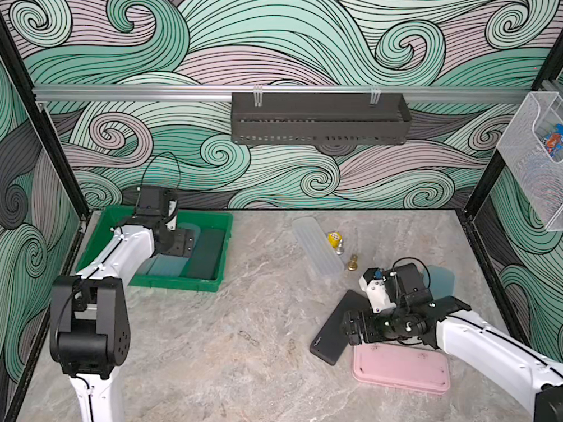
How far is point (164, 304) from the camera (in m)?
1.030
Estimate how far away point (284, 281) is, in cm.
107.2
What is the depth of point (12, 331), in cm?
92.6
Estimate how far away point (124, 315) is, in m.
0.573
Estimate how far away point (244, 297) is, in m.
1.044
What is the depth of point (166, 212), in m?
0.835
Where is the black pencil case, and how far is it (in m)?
(340, 329), 0.871 m
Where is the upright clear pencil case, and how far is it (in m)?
(316, 244), 1.136 m
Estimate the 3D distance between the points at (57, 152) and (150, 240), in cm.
55.4
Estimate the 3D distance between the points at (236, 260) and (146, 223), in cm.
42.7
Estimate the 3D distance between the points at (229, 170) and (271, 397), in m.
0.630
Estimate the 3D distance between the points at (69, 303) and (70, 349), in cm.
6.3
